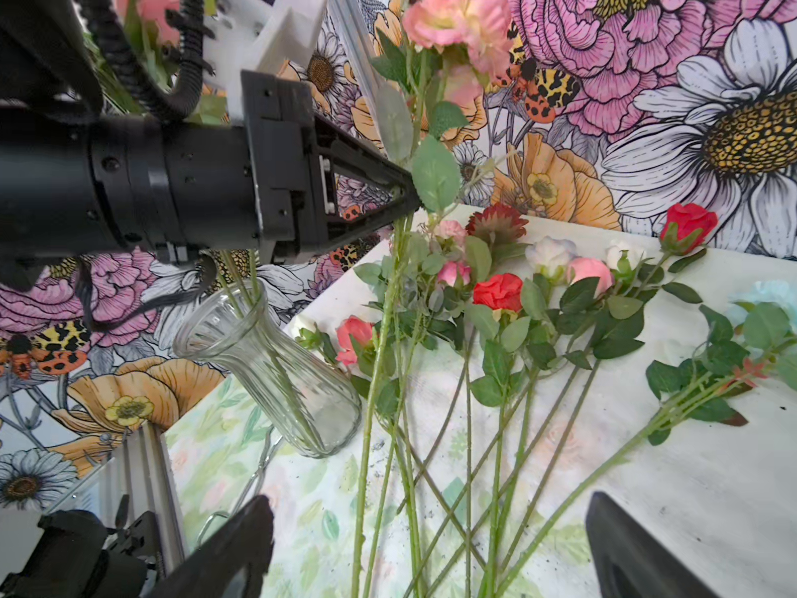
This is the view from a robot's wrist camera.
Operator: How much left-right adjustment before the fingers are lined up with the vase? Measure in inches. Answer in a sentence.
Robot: Taken left-right from the claw, the vase is located 5.6 in to the left.
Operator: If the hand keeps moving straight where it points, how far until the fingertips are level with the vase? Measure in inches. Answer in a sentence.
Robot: The approach depth from the fingertips to the vase is about 9.5 in.
